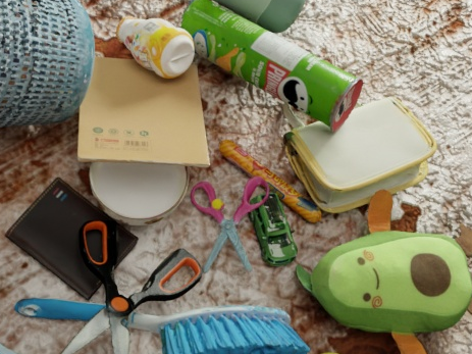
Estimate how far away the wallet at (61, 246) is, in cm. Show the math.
Edge pixels: (35, 199), (118, 264)
True size ≈ 12.1 cm
Size in the image = √((118 - 35)² + (264 - 199)²) = 105 px
Focal length ≈ 940 px
Depth = focal length · true size / size in the image = 940 · 12.1 / 105 = 108.3 cm
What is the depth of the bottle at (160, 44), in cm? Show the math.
Edge pixels: (118, 25), (192, 62)
True size ≈ 10.2 cm
Size in the image = √((192 - 118)² + (62 - 25)²) = 83 px
Depth = focal length · true size / size in the image = 940 · 10.2 / 83 = 115.5 cm
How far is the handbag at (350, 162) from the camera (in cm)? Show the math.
Edge pixels: (298, 178), (430, 133)
True size ≈ 17.5 cm
Size in the image = √((430 - 298)² + (178 - 133)²) = 139 px
Depth = focal length · true size / size in the image = 940 · 17.5 / 139 = 118.3 cm
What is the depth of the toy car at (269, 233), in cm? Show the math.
Edge pixels: (268, 193), (291, 262)
True size ≈ 8.7 cm
Size in the image = √((291 - 268)² + (262 - 193)²) = 73 px
Depth = focal length · true size / size in the image = 940 · 8.7 / 73 = 112.0 cm
